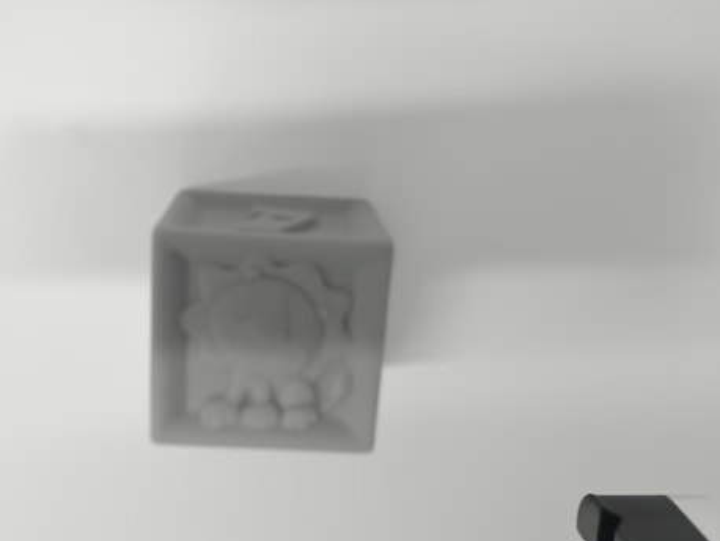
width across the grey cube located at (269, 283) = 5.4 cm.
